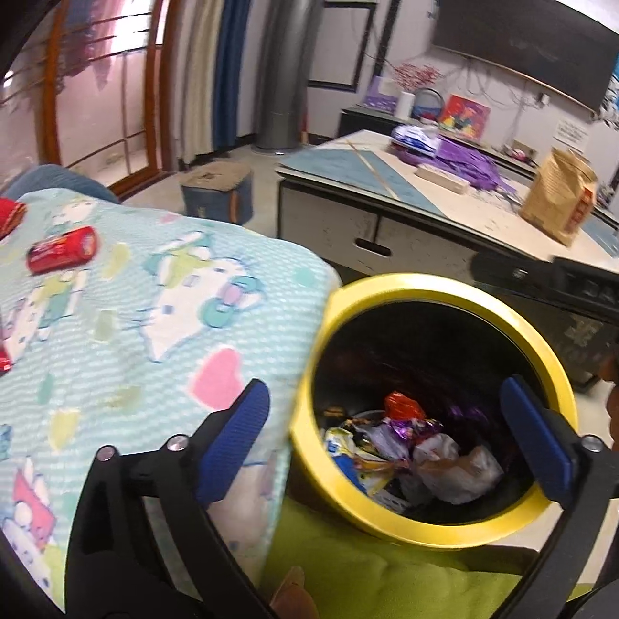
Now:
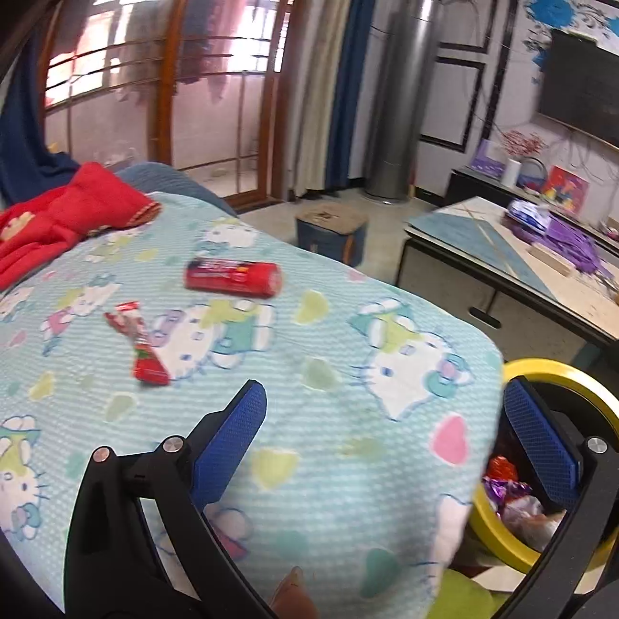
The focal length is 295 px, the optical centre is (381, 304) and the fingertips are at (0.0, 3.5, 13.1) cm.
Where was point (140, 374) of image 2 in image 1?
out of view
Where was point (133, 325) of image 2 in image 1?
out of view
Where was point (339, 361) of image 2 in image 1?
[127, 308]
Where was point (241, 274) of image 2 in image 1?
[61, 245]
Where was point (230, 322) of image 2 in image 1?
[54, 295]
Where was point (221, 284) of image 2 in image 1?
[50, 261]
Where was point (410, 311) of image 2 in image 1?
[211, 240]
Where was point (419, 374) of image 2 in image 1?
[196, 305]
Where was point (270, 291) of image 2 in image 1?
[85, 255]
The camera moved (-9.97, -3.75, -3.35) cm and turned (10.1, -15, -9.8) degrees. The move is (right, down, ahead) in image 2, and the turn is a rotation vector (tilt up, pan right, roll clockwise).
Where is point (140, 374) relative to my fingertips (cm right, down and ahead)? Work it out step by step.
Same point in image 1: out of view, so can't triangulate
Estimated depth ~ 14.7 cm
Right of the camera ~ -16.5 cm
Down from the camera ~ 4.8 cm
From the fingertips = (right, down, depth) - fingertips = (-16.5, 4.8, 14.7) - (0.0, 3.5, 13.1) = (-16.5, 1.3, 1.6) cm
Between the fingers? no
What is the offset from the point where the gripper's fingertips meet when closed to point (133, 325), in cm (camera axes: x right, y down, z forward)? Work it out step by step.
Same point in image 1: out of view, so can't triangulate
Estimated depth ~ 18.0 cm
Right of the camera ~ -20.6 cm
Down from the camera ~ 1.8 cm
From the fingertips = (right, down, depth) - fingertips = (-20.6, 1.8, 18.0) - (0.0, 3.5, 13.1) = (-20.6, -1.7, 4.9) cm
Between the fingers? no
